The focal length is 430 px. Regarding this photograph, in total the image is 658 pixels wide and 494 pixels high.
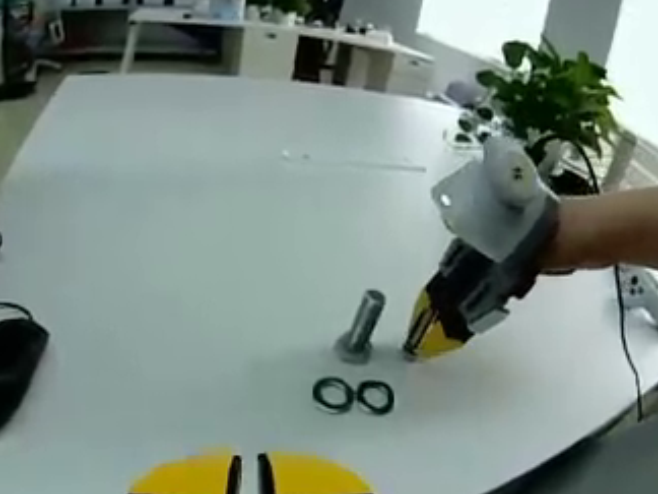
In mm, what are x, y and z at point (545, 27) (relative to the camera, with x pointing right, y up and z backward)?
(1610, 1523, -2494)

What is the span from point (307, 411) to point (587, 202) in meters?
0.27

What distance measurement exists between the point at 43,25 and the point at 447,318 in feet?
15.42

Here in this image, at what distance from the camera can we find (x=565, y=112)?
36.15 inches

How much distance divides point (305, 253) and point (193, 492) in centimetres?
42.0

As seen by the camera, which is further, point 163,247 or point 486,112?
point 486,112

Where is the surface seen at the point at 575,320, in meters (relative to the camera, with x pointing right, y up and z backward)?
(0.352, -0.095, -0.527)

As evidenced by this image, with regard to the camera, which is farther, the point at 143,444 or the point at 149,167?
the point at 149,167

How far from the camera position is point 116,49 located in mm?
4258

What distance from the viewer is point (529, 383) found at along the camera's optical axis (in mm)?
406

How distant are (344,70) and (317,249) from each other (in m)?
3.78

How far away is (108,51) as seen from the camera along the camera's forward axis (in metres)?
4.22

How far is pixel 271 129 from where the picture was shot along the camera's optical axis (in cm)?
82.9

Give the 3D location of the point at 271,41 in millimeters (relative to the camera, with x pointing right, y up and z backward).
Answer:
(-358, 1465, -2811)

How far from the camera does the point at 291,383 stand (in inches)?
13.43

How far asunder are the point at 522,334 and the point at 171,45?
5.25m

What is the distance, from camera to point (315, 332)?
0.40m

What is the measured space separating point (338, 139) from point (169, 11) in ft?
9.86

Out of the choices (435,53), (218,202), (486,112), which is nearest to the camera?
(218,202)

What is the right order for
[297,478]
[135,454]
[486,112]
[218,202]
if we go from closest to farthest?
1. [297,478]
2. [135,454]
3. [218,202]
4. [486,112]

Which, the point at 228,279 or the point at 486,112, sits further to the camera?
the point at 486,112

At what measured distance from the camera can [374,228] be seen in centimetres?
58.5

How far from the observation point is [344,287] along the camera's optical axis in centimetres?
46.3
